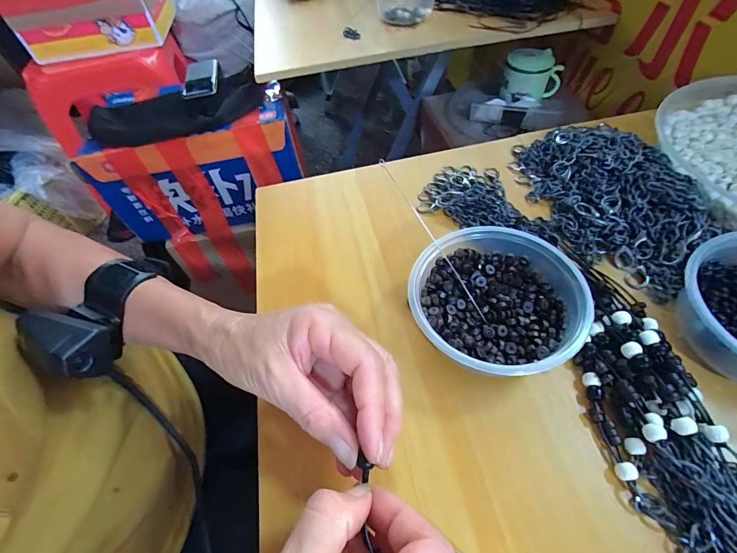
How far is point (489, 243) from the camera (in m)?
0.230
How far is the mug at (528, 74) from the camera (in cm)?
66.0
